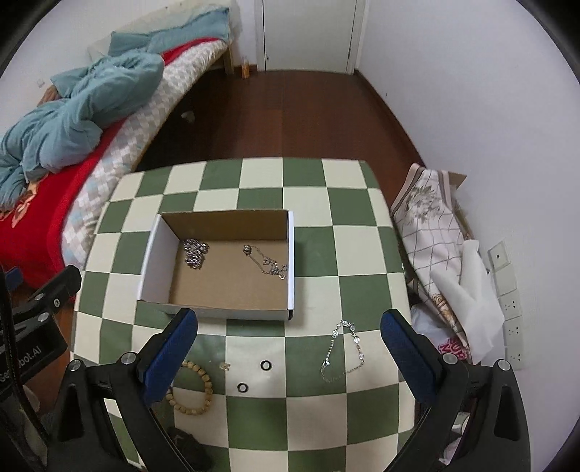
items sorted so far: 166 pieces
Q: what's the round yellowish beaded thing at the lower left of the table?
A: a beaded bracelet
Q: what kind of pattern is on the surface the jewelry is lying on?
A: green and white checks
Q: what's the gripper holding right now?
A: nothing
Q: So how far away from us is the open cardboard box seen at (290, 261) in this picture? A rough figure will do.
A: approx. 235 mm
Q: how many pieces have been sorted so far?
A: 166 pieces
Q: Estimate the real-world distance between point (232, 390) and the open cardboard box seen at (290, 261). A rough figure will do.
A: approx. 179 mm
